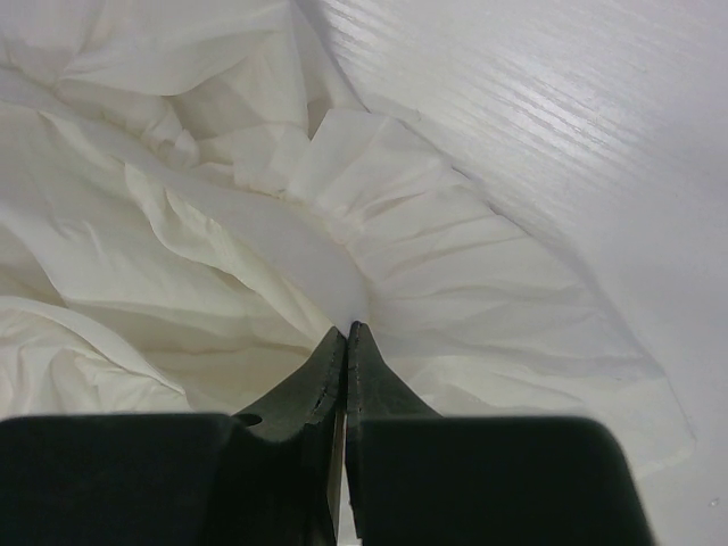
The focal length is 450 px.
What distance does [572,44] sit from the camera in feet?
0.515

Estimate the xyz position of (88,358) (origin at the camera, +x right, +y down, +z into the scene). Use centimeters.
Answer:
(-10.8, 3.2, 17.3)

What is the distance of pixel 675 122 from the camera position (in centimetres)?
16.2

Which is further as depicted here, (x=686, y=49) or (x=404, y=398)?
(x=686, y=49)

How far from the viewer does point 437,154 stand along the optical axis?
166 millimetres

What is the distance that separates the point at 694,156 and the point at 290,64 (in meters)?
0.150

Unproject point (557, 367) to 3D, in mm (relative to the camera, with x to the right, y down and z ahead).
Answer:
(78, 37, 182)

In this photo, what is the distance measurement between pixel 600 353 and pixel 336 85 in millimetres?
147

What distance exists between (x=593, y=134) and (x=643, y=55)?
29 millimetres

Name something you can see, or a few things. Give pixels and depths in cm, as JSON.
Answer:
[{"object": "white skirt", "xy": [229, 228], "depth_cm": 15.1}]

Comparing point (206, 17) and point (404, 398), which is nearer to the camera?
point (404, 398)

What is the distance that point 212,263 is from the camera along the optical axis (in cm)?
15.7

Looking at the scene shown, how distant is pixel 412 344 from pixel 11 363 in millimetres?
154

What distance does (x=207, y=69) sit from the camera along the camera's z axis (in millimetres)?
144

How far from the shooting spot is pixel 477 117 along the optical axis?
0.171m

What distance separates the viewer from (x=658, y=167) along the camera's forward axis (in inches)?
6.66

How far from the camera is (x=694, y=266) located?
18.2cm

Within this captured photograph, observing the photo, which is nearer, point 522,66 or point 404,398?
point 404,398
